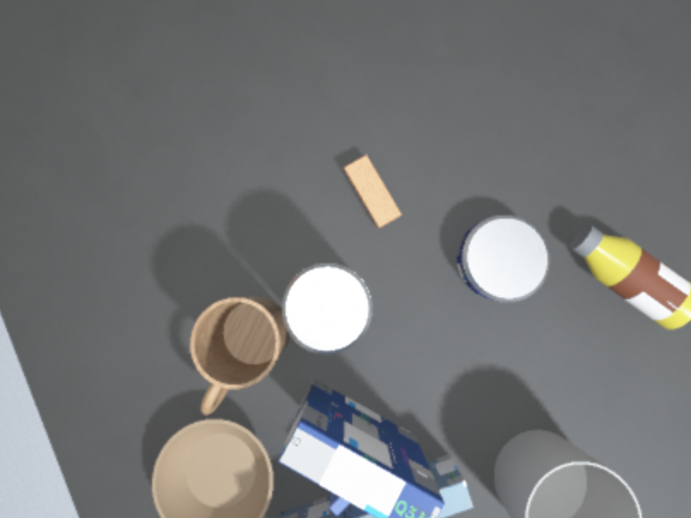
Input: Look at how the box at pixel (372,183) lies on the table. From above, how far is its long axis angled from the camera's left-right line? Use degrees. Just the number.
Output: 60
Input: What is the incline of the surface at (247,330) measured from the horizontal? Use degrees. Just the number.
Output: 0
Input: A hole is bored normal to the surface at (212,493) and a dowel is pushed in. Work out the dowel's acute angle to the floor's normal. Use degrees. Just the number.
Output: 0
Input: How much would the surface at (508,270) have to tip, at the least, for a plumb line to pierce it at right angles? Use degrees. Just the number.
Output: 0
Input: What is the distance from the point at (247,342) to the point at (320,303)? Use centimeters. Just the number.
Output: 14
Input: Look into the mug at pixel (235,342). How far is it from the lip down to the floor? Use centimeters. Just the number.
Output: 9
